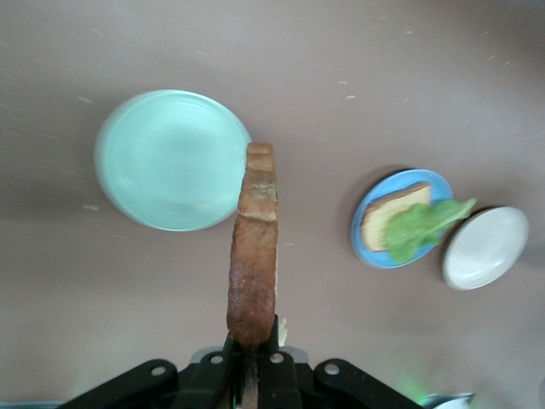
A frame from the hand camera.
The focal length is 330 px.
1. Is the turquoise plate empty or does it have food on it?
The turquoise plate is empty.
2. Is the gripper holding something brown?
Yes, it is.
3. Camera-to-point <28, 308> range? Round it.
0.50 metres from the camera.
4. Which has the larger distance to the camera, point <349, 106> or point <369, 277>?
Point <369, 277>.
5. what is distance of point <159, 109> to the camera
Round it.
Its depth is about 0.43 metres.
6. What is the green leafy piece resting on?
It is resting on a slice of bread on the blue plate.
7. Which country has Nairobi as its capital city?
Nairobi is the capital of Kenya.
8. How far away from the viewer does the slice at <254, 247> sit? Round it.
That's 0.13 metres.
